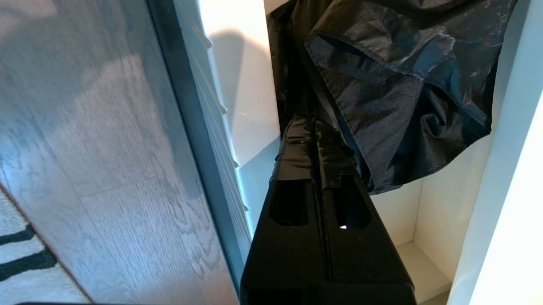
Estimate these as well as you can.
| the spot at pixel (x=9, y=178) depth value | 48.9 centimetres |
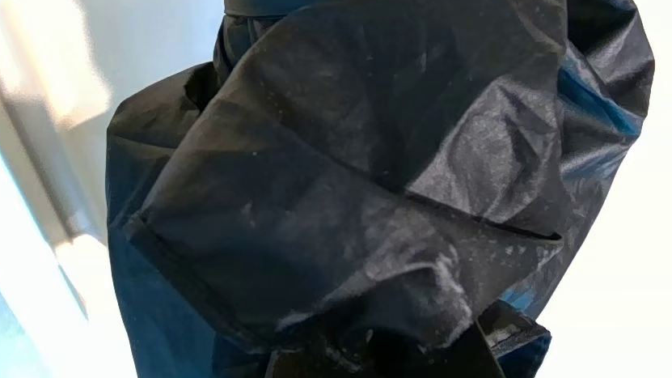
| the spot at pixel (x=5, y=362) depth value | 58.6 centimetres |
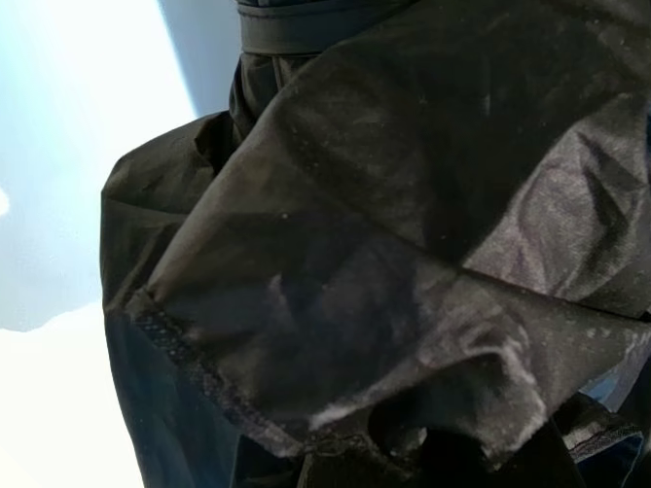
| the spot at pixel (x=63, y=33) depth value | 30.8 centimetres |
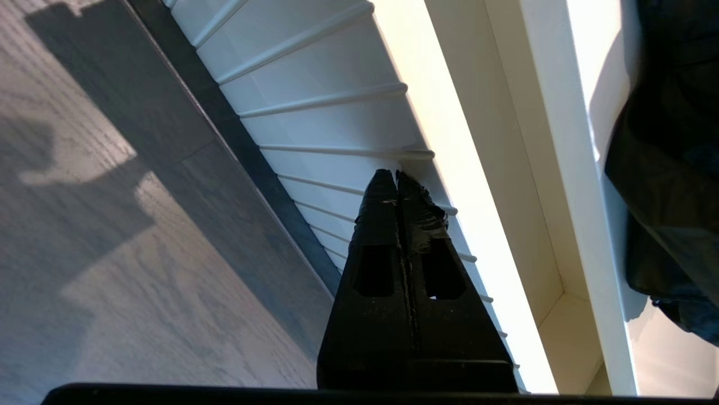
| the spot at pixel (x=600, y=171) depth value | 16.3 centimetres |
